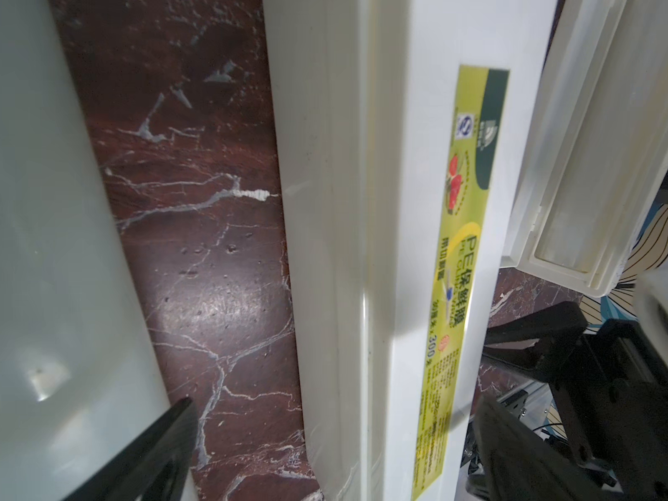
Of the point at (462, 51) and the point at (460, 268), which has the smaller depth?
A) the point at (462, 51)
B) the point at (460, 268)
A

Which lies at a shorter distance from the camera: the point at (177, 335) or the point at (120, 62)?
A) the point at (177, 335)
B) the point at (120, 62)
B

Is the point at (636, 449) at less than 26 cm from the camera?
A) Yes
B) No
A

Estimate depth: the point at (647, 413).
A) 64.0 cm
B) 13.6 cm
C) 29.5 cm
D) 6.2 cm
B

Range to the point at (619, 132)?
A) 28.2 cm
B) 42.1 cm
A

